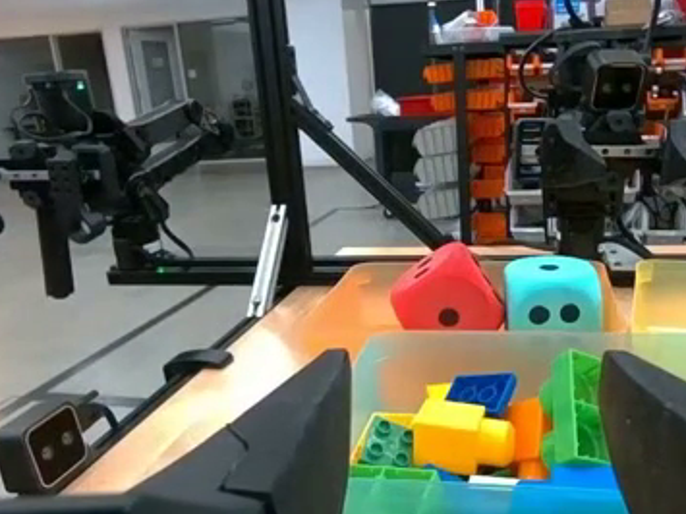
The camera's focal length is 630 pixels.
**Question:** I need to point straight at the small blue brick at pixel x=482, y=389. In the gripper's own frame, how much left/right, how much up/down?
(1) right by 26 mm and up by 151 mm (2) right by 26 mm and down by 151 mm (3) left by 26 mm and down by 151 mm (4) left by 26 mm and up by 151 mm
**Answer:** 2

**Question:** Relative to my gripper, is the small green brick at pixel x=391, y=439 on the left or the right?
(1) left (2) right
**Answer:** 1

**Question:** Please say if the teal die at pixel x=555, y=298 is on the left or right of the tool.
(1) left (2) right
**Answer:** 2

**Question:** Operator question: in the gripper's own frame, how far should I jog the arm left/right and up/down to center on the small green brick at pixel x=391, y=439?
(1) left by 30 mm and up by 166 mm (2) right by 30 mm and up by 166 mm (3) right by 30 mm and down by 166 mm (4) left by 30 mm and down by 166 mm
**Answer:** 4

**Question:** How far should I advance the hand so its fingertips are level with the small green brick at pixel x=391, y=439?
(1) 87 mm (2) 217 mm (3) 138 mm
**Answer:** 2

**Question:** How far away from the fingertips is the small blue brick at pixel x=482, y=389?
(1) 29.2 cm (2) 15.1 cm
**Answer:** 1

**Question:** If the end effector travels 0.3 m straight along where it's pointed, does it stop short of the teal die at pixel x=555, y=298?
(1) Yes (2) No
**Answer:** 1

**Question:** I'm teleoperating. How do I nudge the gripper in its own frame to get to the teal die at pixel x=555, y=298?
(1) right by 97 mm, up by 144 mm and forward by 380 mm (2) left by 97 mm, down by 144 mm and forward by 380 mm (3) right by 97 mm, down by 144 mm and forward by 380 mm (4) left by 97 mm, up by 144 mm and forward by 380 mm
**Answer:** 3

